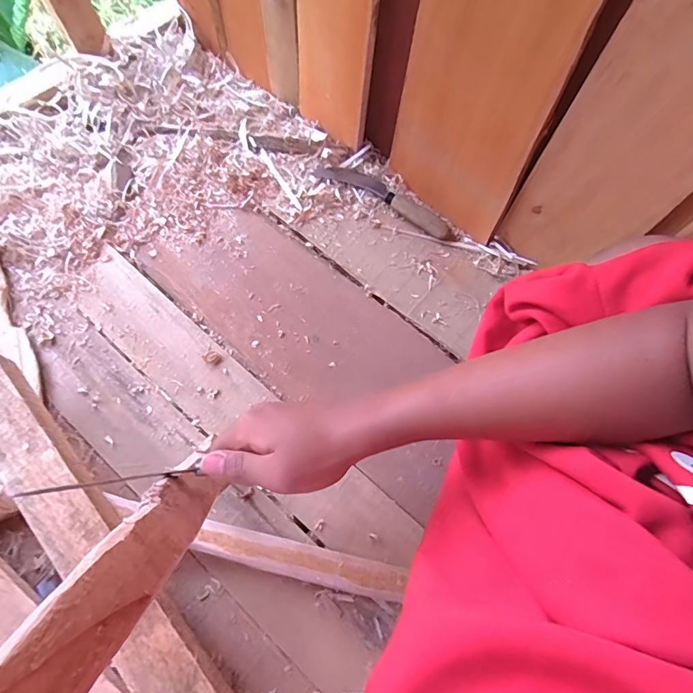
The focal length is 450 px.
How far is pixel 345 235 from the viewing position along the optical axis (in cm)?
61.3

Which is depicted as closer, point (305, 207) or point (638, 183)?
point (638, 183)

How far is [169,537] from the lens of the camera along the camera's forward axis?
0.276 m

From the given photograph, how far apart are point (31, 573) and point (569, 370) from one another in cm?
52.7

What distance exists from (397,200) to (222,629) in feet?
1.775

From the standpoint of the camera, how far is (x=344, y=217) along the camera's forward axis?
62.2 cm

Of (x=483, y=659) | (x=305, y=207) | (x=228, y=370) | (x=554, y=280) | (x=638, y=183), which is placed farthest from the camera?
(x=305, y=207)

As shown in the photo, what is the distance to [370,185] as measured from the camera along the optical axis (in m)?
0.630

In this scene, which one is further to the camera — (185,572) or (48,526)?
(185,572)

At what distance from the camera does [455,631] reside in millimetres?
279

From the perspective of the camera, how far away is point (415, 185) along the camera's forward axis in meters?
0.624

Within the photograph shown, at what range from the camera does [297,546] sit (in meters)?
0.448

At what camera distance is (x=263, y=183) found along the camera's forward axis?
633 millimetres

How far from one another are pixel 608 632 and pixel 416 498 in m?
0.234

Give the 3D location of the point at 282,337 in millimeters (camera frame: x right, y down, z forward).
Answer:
(-80, -11, 559)

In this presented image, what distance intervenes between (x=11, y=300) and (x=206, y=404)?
27.9cm

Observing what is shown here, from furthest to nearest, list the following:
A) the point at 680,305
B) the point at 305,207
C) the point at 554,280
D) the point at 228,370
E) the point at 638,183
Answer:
the point at 305,207, the point at 228,370, the point at 638,183, the point at 554,280, the point at 680,305

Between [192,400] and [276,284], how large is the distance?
17.9cm

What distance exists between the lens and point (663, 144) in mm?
388

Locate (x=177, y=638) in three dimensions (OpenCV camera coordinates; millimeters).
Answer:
(-137, 235, 365)

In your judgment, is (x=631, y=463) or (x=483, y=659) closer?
(x=483, y=659)

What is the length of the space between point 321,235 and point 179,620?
459 millimetres

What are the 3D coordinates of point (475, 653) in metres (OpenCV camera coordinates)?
(0.074, 0.177, 0.261)
